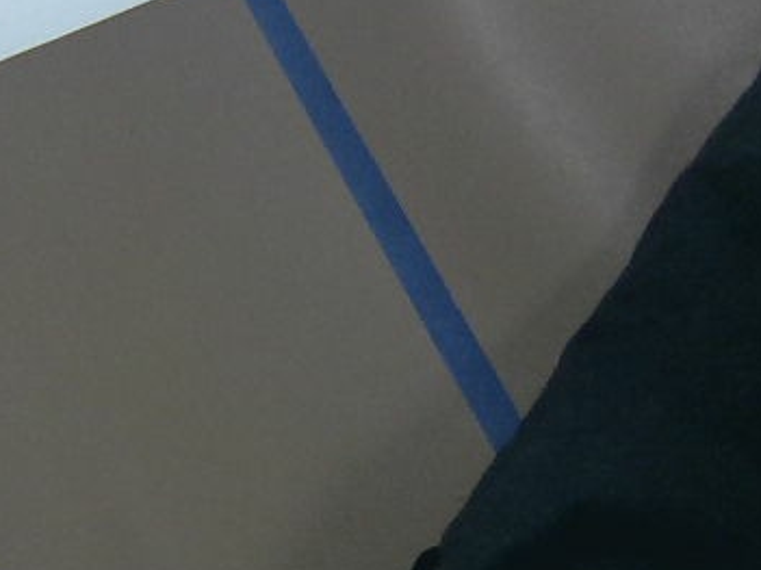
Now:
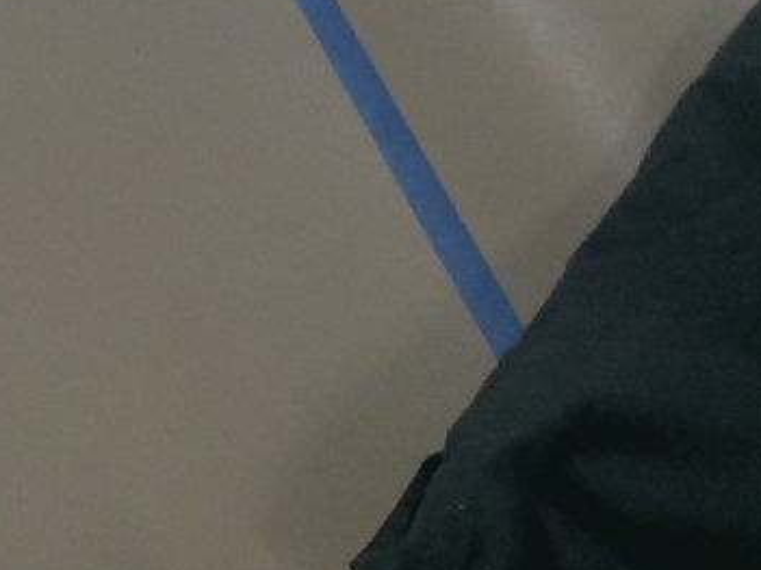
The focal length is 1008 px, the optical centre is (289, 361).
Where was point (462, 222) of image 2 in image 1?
[458, 307]
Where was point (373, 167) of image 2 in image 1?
[369, 252]
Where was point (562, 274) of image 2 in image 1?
[557, 360]
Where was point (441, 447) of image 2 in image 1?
[437, 543]
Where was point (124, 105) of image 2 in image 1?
[122, 188]
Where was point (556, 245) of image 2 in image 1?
[551, 331]
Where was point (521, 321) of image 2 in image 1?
[517, 411]
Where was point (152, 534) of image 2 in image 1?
out of view
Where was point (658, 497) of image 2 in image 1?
out of view
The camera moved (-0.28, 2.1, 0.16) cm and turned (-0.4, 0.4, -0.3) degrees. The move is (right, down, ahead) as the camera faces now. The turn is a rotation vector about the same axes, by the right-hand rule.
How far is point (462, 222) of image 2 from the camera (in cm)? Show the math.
Match in image 1: (458, 307)
Lens distortion: small
Corrected for the turn = (458, 307) rotated by (0.4, -0.4, 0.3) degrees = (451, 301)
Shift in y = 301 − 222 = 79 px
Pixels from centre = 301 − 361 = -60 px
Depth = (focal length × move down − pixels from centre × move ahead) / shift = (1008 × 2.1 − (-60) × 0.16) / 79 = (2116.8 − (-9.6)) / 79 = 2126.4 / 79 = 26.9 cm
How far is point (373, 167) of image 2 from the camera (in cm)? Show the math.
Match in image 1: (369, 252)
Lens distortion: small
Corrected for the turn = (369, 252) rotated by (0.4, -0.4, 0.3) degrees = (363, 245)
Shift in y = 245 − 167 = 78 px
Pixels from centre = 245 − 361 = -116 px
Depth = (focal length × move down − pixels from centre × move ahead) / shift = (1008 × 2.1 − (-116) × 0.16) / 78 = (2116.8 − (-18.56)) / 78 = 2135.36 / 78 = 27.4 cm
